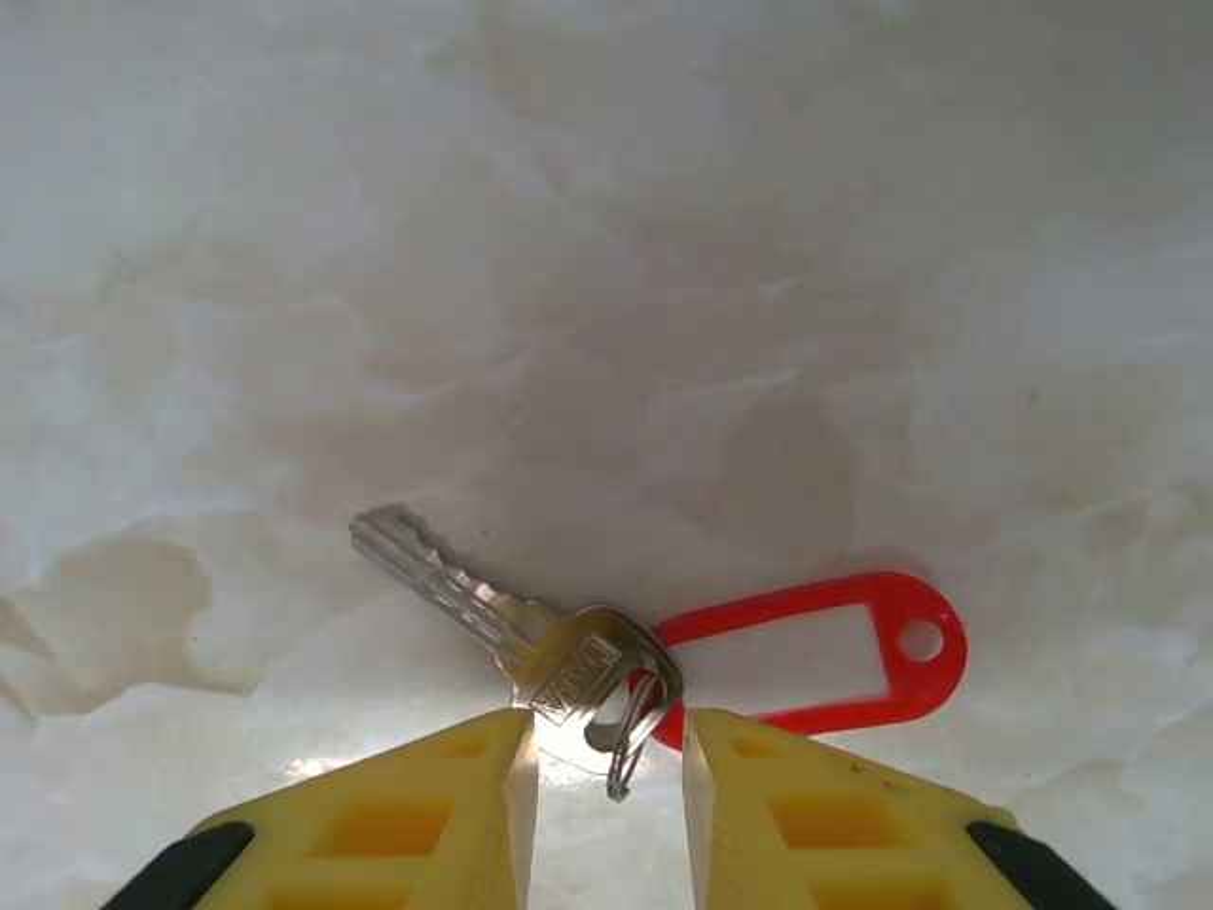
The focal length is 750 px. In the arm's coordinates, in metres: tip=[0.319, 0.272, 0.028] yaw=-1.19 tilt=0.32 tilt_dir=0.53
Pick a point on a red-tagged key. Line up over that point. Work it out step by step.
Red-tagged key: pixel (497, 611)
Spot straight below the gripper: (616, 685)
Gap right in the image ≈ -0.017 m
Gap up in the image ≈ 0.011 m
Image right, in the arm's axes = (cos(yaw), sin(yaw)) = (cos(-1.19), sin(-1.19)) = (0.372, -0.928)
Image up, in the arm's axes = (-sin(yaw), cos(yaw)) = (0.928, 0.372)
Move = gap right * image right + gap up * image up = -0.017 * (0.372, -0.928) + 0.011 * (0.928, 0.372) = (0.004, 0.020) m
New position = tip + move = (0.319, 0.272) + (0.004, 0.020) = (0.323, 0.292) m
Distance to move = sqrt(0.004^2 + 0.020^2) = 0.02040 m
Lined up to begin with (within 0.02 m)? 0.02040 >= 0.02, so no
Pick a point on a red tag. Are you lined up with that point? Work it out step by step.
Red tag: pixel (819, 655)
Spot straight below the gripper: (616, 685)
Gap right in the image ≈ 0.031 m
Gap up in the image ≈ 0.004 m
Image right, in the arm's axes = (cos(yaw), sin(yaw)) = (cos(-1.19), sin(-1.19)) = (0.372, -0.928)
Image up, in the arm's axes = (-sin(yaw), cos(yaw)) = (0.928, 0.372)
Move = gap right * image right + gap up * image up = 0.031 * (0.372, -0.928) + 0.004 * (0.928, 0.372) = (0.015, -0.027) m
New position = tip + move = (0.319, 0.272) + (0.015, -0.027) = (0.334, 0.245) m
Distance to move = sqrt(0.015^2 + (-0.027)^2) = 0.031 m
Lined up (within 0.02 m)? 0.031 >= 0.02, so no
